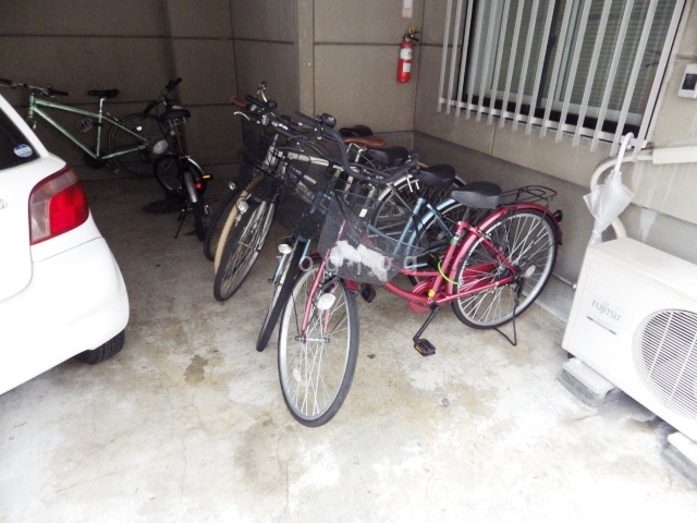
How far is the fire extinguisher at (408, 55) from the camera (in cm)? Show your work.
Edge pixels: (413, 27), (400, 83)
Actual span ≈ 42.4 cm
Span in the image = sqrt((413 - 400)^2 + (83 - 27)^2) = 57 px
Focal length ≈ 440 px
Distance from the camera = focal length * actual span / span in the image = 440 * 42.4 / 57 = 327.3 cm
